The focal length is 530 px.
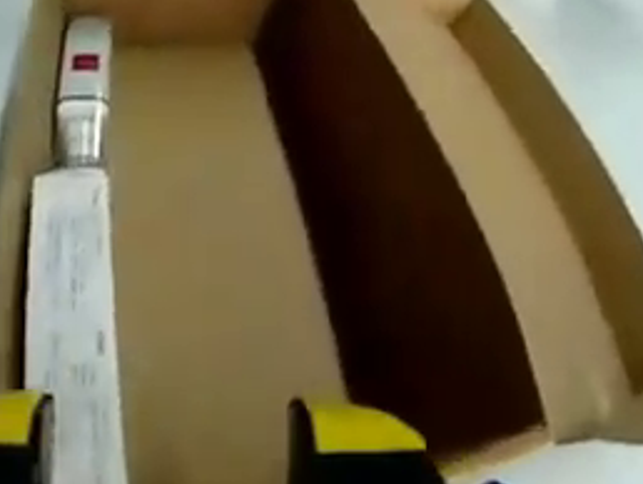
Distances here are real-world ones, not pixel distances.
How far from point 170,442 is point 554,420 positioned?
0.139 metres

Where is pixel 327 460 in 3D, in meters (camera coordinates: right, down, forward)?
(0.003, 0.041, 0.093)

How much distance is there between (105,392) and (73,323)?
0.024 metres

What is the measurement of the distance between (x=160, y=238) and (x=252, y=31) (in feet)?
0.548

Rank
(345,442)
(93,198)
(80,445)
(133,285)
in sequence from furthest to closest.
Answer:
1. (133,285)
2. (93,198)
3. (80,445)
4. (345,442)

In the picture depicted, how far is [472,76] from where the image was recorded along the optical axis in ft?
1.115

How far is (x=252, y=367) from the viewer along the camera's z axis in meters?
0.218

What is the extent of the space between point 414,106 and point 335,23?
83 mm

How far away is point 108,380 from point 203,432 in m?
0.072

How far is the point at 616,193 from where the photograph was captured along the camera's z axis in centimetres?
27.6

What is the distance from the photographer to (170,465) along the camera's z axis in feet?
0.611

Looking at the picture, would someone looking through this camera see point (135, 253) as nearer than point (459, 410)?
No

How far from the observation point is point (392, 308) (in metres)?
0.222

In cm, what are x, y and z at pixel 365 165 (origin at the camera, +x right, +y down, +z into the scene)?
(2.0, -3.4, 24.0)

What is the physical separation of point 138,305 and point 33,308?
3.07 inches

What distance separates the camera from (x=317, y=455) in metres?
0.095

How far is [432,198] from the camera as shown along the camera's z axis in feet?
0.652

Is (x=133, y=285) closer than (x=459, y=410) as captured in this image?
No

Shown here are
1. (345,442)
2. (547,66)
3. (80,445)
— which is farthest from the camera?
(547,66)

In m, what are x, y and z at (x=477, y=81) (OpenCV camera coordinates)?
(0.112, -0.104, 0.342)

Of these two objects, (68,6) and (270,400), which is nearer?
(270,400)

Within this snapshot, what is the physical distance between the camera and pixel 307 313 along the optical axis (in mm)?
239

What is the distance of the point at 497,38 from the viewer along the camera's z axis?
347mm
